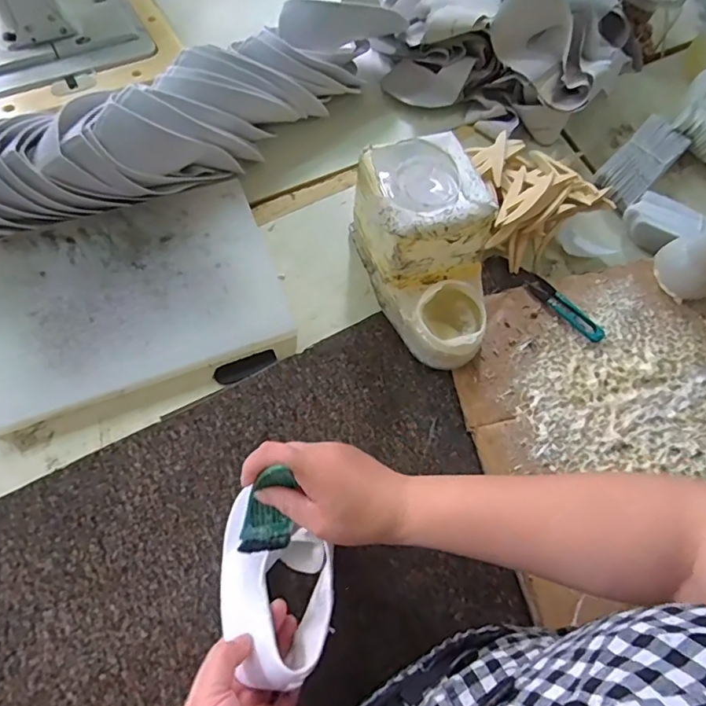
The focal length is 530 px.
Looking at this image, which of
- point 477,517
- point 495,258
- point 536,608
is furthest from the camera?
point 495,258

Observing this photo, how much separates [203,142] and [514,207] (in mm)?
338

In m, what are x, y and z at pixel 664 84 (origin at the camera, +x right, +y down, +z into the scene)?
(0.449, -0.387, 0.739)

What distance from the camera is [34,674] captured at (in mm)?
426

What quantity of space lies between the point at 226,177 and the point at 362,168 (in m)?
0.17

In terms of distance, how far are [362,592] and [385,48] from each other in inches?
26.22

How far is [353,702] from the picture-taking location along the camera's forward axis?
43.0 centimetres

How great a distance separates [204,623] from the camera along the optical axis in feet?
1.47

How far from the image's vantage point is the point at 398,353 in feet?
1.79

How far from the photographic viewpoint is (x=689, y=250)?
1.796 ft

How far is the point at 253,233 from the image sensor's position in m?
0.56

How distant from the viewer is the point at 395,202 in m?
0.48

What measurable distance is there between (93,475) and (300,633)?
0.23 m

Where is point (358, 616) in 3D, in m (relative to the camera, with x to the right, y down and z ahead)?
(0.005, 0.227, 0.459)

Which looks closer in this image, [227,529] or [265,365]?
[227,529]

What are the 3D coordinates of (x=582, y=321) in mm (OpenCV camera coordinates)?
(247, -34, 559)

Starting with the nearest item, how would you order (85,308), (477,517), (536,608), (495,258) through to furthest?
(477,517) < (536,608) < (85,308) < (495,258)

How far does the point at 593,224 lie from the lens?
64.5cm

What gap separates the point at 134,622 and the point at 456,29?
2.265 feet

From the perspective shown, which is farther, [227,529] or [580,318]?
[580,318]

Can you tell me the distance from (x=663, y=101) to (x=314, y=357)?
2.077ft

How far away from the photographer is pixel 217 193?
0.57 meters

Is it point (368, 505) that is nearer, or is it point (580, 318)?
point (368, 505)
